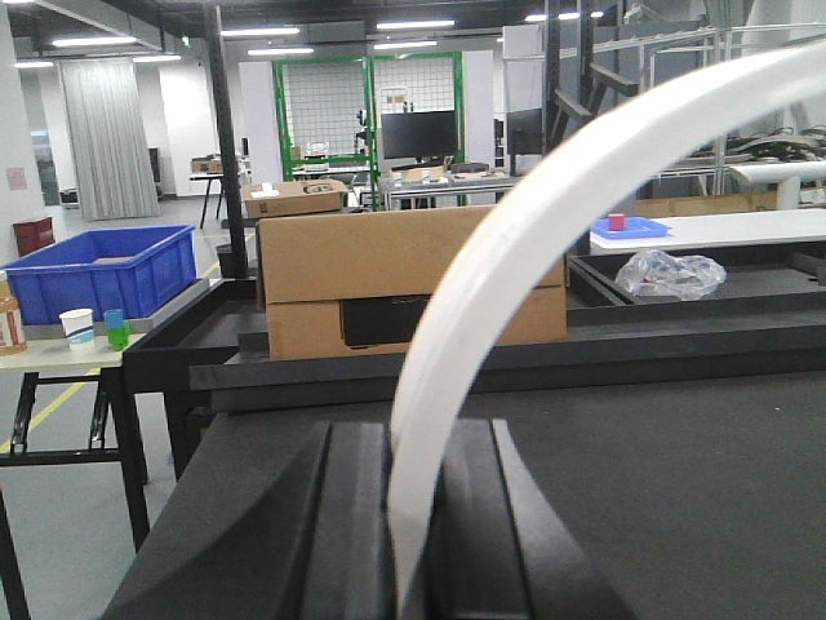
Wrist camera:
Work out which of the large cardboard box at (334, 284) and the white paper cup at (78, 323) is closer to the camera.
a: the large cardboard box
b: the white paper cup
a
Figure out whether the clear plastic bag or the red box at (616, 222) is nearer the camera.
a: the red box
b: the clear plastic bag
b
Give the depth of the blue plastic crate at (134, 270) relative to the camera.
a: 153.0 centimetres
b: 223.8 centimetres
a
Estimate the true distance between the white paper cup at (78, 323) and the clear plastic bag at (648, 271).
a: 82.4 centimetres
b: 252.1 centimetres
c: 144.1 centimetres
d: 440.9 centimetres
c
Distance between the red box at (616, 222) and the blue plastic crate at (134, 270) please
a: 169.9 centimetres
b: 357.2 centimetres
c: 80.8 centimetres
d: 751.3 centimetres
a
